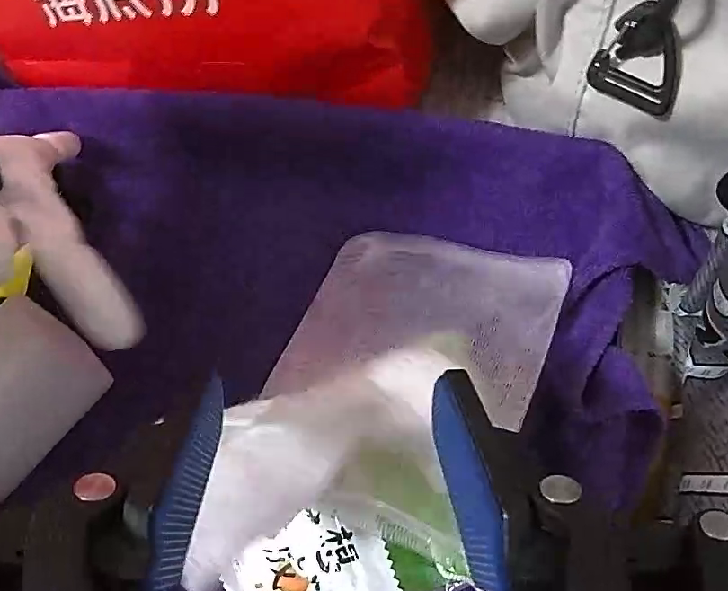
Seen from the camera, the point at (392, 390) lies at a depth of 6.3 inches.
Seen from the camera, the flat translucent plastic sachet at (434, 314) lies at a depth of 7.0 inches.
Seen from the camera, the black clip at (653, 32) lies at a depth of 6.0 inches.
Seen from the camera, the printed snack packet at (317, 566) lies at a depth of 5.9 inches.
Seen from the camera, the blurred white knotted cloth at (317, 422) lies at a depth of 5.8 inches.
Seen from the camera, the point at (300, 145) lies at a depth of 8.6 inches.
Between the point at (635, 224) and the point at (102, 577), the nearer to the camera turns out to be the point at (102, 577).
